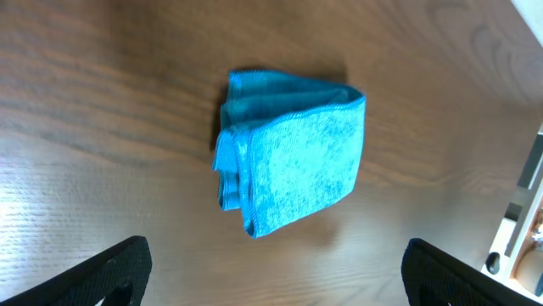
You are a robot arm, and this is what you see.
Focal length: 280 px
Tell me if the tool tip is pointed at the blue cloth at (291, 139) with no more than 0.04 m of miss.
yes
